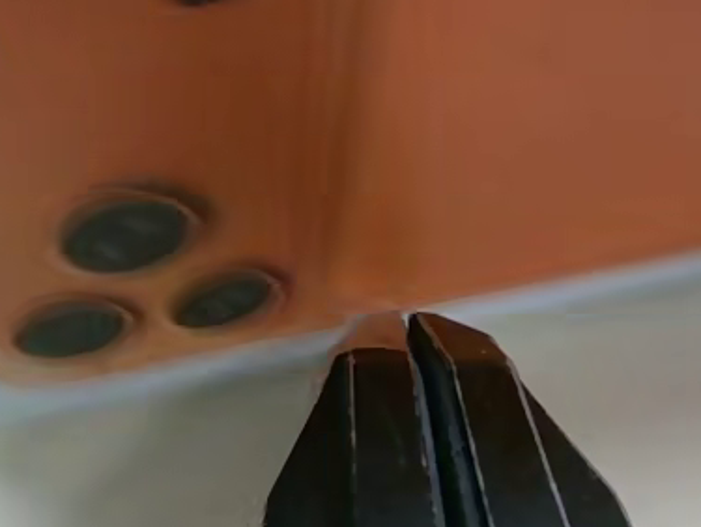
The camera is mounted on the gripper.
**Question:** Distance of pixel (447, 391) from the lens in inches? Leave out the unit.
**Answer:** 2.8

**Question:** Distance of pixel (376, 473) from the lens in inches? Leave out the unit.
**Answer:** 2.4

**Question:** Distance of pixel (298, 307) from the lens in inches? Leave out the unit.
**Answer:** 3.8

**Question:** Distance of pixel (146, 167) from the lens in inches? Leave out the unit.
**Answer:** 2.8

